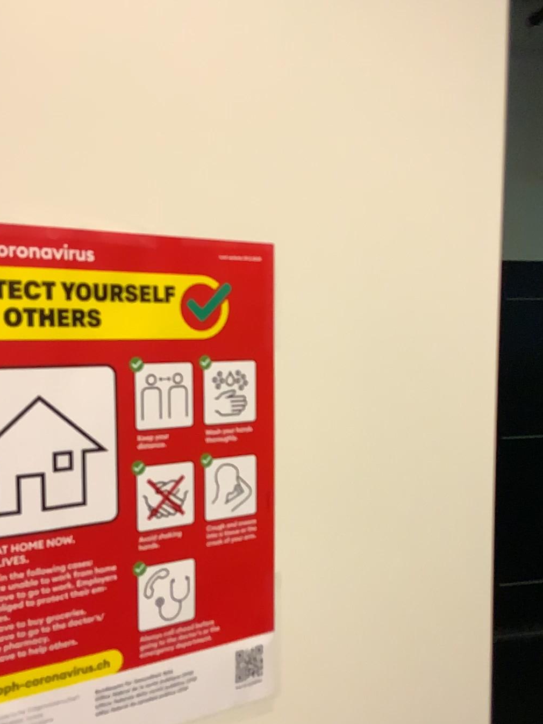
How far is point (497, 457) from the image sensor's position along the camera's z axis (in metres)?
4.15

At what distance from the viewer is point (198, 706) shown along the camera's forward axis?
74cm

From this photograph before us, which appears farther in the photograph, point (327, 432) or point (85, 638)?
point (327, 432)

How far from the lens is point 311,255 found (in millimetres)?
792

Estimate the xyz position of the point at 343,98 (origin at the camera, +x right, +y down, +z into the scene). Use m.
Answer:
(0.07, -0.24, 0.80)

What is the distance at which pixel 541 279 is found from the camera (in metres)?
4.10

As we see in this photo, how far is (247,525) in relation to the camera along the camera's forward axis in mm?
759

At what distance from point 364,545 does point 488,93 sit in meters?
0.48

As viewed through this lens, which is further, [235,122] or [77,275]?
[235,122]

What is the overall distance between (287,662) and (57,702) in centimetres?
22

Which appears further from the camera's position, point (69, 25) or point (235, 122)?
point (235, 122)

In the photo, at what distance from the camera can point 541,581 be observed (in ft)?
13.6

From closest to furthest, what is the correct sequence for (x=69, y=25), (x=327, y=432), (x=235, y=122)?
1. (x=69, y=25)
2. (x=235, y=122)
3. (x=327, y=432)

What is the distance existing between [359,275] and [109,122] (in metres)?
0.28

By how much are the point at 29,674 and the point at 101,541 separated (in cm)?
11

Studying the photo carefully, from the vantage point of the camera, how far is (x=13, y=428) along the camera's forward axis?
64 cm

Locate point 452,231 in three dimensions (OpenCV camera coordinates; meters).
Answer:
(0.19, -0.14, 0.89)

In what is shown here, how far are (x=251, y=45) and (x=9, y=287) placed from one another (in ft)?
0.97

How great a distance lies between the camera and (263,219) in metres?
0.76

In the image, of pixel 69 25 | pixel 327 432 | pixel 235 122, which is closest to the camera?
pixel 69 25

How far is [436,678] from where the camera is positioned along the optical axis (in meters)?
0.90

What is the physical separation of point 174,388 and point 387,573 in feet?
1.04

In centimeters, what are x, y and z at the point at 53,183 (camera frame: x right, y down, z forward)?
(-16, -13, 65)
